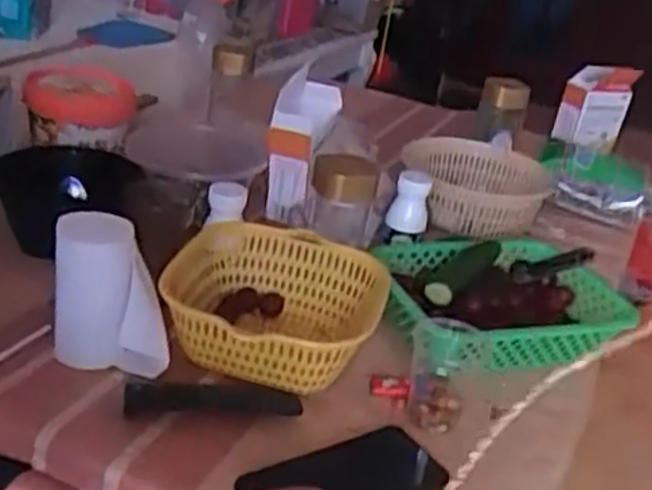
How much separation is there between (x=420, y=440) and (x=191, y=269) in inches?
11.80

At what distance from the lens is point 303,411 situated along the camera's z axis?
691 mm

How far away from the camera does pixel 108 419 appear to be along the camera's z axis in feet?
2.16

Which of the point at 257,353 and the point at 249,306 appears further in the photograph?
the point at 249,306

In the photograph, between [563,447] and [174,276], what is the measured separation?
1.351 feet

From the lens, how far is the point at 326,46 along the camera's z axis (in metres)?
2.02

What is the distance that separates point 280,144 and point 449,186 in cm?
23.4

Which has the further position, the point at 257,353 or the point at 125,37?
the point at 125,37

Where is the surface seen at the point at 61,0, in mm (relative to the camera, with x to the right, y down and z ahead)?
(-514, -474, 1550)

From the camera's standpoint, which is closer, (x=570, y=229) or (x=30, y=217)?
(x=30, y=217)

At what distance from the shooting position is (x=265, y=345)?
26.28 inches

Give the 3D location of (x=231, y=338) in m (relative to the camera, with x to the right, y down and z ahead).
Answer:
(-0.079, 0.078, 0.671)

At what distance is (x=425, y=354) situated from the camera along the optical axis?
0.75m

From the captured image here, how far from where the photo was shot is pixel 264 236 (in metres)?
0.83

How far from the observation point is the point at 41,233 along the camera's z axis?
2.819ft

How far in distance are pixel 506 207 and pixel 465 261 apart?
0.560ft

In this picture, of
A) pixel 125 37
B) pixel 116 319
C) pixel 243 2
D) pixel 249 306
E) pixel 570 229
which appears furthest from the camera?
pixel 243 2

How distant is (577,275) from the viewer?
2.942ft

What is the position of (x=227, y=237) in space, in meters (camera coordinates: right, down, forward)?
(-0.102, -0.008, 0.832)

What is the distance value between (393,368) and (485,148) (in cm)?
51.9

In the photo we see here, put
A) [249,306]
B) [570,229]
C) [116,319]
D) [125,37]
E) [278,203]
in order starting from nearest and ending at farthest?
[116,319] < [249,306] < [278,203] < [570,229] < [125,37]

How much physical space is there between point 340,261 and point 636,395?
3.263 ft

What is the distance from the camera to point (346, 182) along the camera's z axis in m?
0.83
